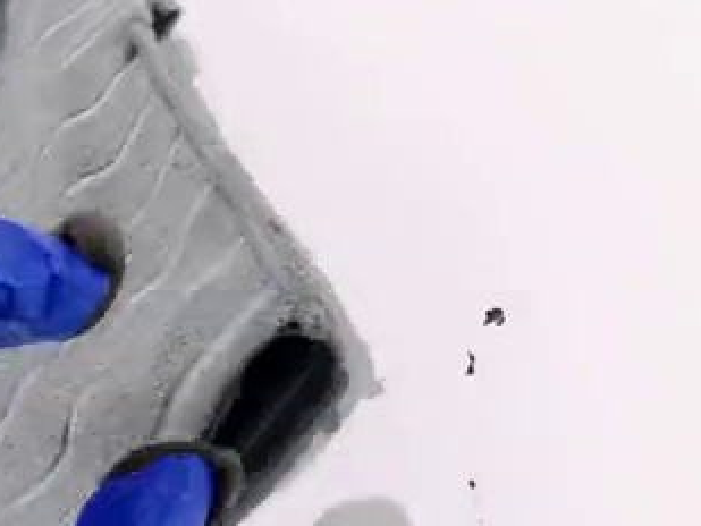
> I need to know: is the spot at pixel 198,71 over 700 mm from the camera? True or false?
False
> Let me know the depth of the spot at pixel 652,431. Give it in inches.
Approx. 5.9 in
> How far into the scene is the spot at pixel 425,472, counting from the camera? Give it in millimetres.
Approx. 171 mm
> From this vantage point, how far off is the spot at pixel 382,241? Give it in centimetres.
Approx. 20.7 cm
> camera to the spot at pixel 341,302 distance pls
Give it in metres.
Approx. 0.205 m
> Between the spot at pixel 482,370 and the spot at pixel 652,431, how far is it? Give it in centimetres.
Approx. 3.3 cm
